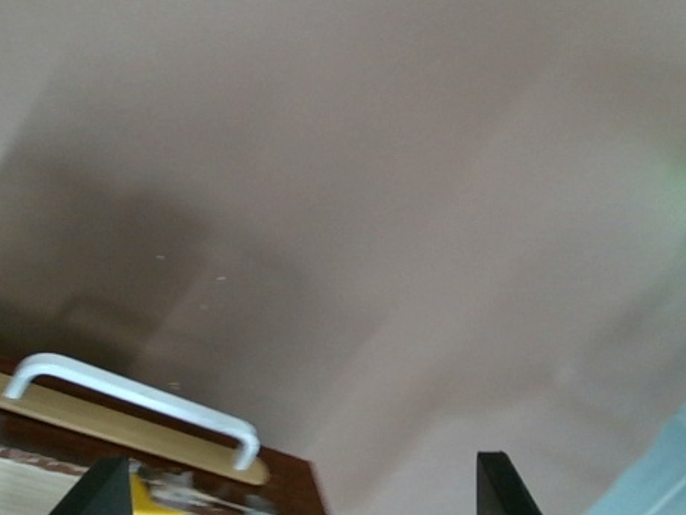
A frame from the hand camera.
[INFO] camera depth of pixel [305, 91]: 0.458 m
[INFO] range offset pixel [320, 273] behind the handle located at [137, 405]: 0.129 m
[INFO] pixel [488, 23] depth estimate: 0.469 m
[INFO] real distance the handle located at [137, 405] to pixel [474, 382]: 0.383 m
[INFO] Euclidean pixel [71, 173]–pixel [358, 14]: 0.248 m
